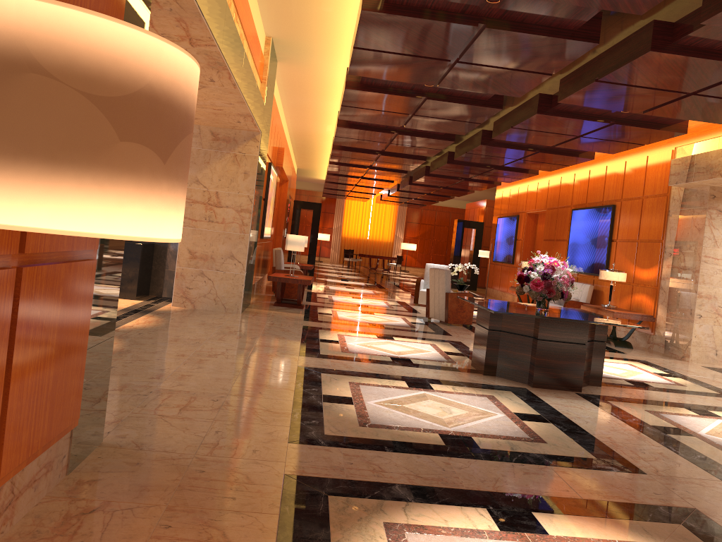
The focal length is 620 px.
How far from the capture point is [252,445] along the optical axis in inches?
145

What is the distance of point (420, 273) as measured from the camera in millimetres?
33068

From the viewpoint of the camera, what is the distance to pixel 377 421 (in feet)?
14.7

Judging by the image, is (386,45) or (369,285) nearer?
(386,45)

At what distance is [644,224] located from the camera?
1129 centimetres

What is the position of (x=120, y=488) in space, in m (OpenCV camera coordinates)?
(-1.12, 1.13, 2.91)

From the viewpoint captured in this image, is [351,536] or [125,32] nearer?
[125,32]

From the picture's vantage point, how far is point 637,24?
731cm

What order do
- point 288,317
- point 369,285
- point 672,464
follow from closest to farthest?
1. point 672,464
2. point 288,317
3. point 369,285

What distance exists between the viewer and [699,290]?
962 centimetres

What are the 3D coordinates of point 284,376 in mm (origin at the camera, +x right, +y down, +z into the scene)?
(-683, 1165, 5581)

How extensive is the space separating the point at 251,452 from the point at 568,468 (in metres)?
1.98

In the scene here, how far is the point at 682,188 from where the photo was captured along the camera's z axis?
10314 millimetres

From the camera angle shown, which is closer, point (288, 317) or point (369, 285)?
point (288, 317)

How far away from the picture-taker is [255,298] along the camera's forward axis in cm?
1168

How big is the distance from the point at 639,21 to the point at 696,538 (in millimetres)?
5982

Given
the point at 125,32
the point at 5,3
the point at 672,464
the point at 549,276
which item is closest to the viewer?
the point at 5,3

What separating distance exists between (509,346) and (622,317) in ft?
15.0

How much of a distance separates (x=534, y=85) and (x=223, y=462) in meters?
5.56

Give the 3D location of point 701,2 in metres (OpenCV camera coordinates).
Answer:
(3.57, -2.55, 6.55)

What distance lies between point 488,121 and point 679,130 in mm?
5125

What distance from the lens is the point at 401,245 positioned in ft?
109

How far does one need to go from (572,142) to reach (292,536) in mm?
8993
